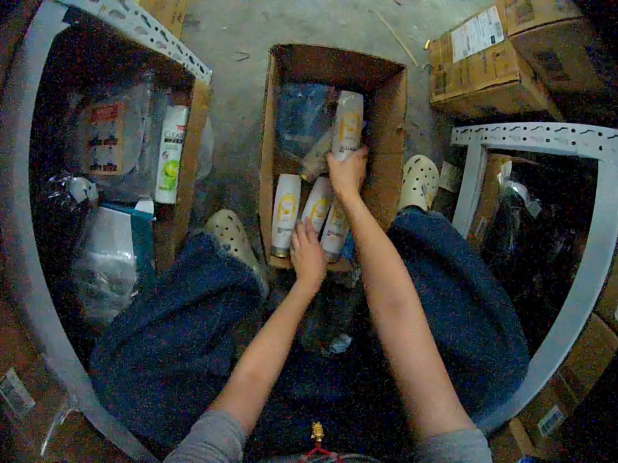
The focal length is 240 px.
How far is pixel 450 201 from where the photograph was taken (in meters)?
0.502

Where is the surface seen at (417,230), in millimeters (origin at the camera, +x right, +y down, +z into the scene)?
(216, -4, 437)

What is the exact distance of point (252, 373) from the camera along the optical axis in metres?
0.270

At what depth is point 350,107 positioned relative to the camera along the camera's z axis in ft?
1.338

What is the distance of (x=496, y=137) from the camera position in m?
0.346

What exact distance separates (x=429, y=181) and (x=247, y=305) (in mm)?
490

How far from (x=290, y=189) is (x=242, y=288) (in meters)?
0.232

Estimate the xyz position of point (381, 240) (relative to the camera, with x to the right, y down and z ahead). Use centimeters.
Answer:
(9.6, 1.2, 30.7)

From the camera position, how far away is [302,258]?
451 millimetres

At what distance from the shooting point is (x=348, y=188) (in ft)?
1.262

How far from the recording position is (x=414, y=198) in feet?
1.593

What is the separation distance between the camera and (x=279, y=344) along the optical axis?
31.6 cm

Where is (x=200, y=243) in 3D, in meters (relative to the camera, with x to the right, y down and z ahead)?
(-0.212, 0.023, 0.430)

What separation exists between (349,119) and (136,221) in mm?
431

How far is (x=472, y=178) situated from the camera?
43.7 centimetres
